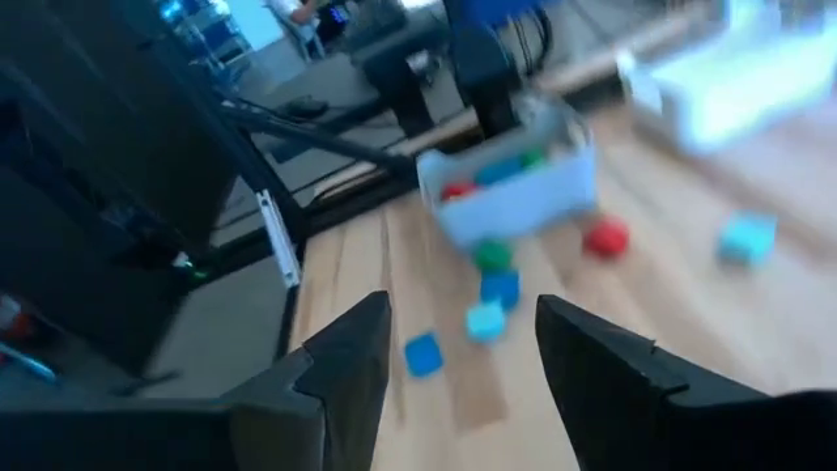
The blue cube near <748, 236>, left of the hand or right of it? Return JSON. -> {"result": "right"}
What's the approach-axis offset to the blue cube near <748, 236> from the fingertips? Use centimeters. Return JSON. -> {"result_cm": 23.7}
